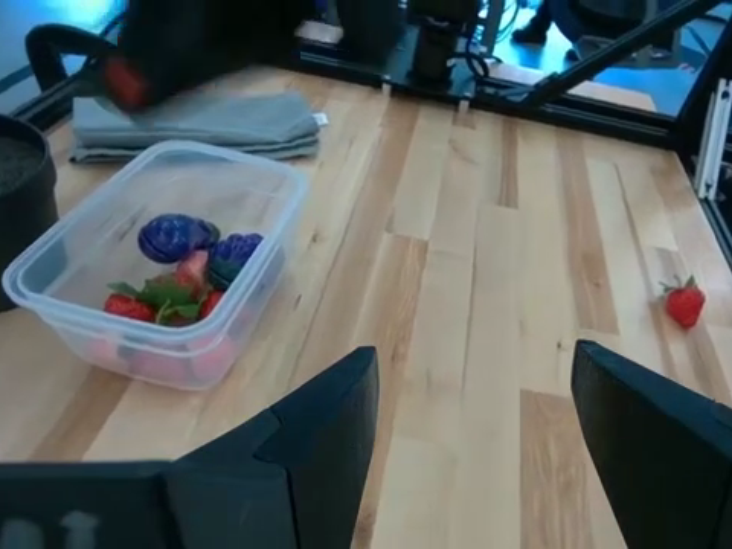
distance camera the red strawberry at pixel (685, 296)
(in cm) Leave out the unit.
43.9
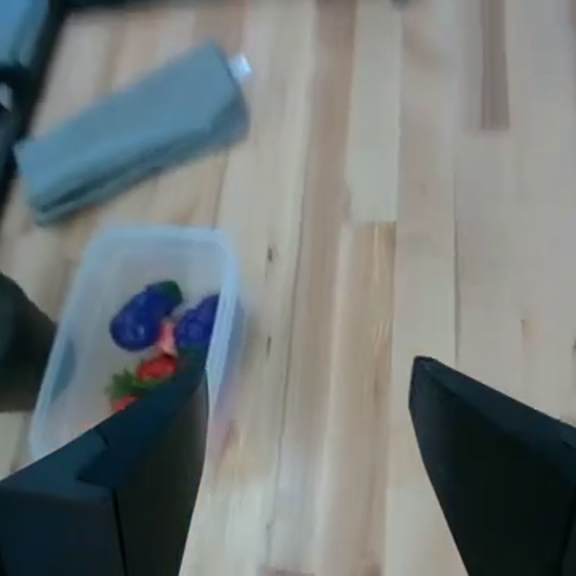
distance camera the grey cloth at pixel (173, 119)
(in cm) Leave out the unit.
50.6
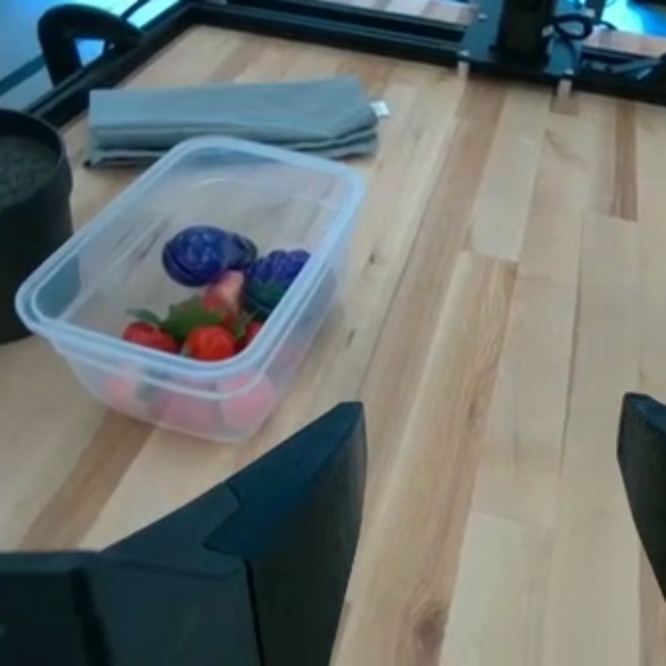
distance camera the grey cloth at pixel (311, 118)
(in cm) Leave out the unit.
56.6
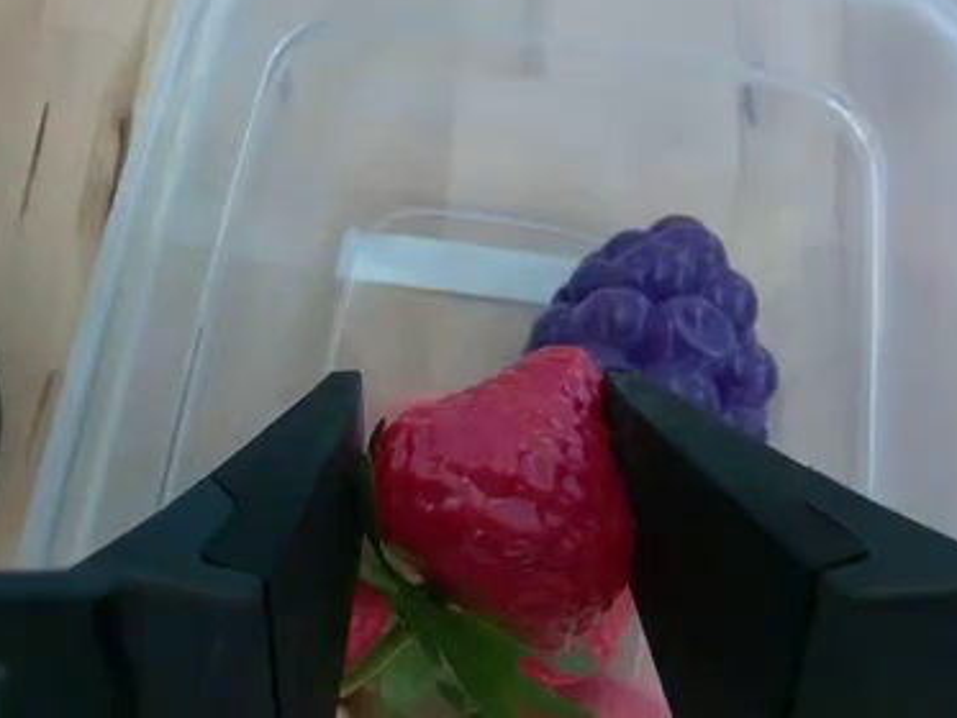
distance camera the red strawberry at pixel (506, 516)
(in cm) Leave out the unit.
8.5
